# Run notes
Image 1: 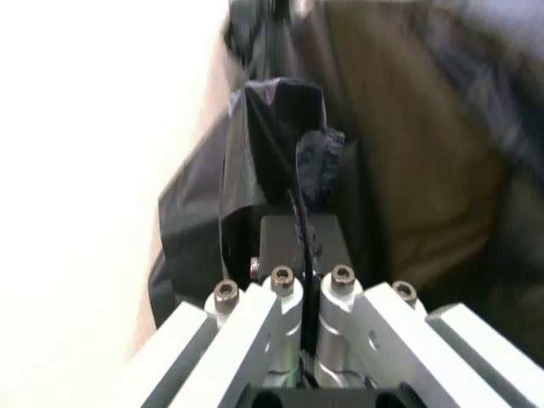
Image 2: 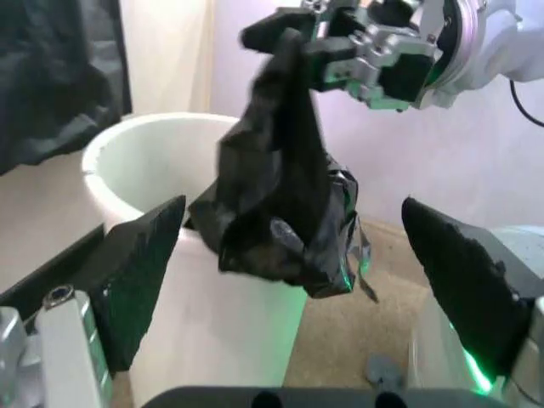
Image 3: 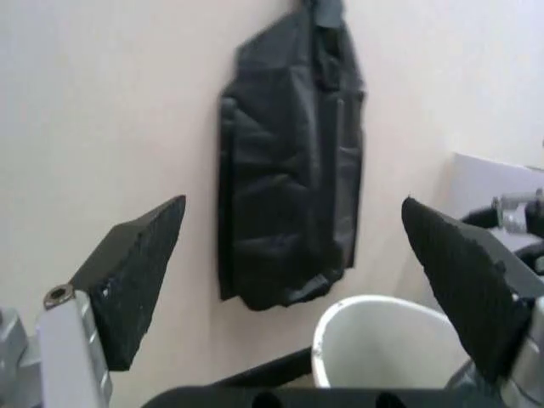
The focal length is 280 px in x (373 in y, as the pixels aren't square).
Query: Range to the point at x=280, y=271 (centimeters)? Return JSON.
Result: {"answer_cm": 43.2}
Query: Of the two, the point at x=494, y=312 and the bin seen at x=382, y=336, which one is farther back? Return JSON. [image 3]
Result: {"answer": "bin seen at x=382, y=336"}
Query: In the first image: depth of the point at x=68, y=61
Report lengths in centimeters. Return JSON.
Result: {"answer_cm": 21.0}
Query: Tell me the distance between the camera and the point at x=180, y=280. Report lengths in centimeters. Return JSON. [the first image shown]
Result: {"answer_cm": 25.7}
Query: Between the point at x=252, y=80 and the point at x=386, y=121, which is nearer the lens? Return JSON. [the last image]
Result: {"answer": "point at x=252, y=80"}
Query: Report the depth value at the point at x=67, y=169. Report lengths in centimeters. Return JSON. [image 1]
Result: {"answer_cm": 22.2}
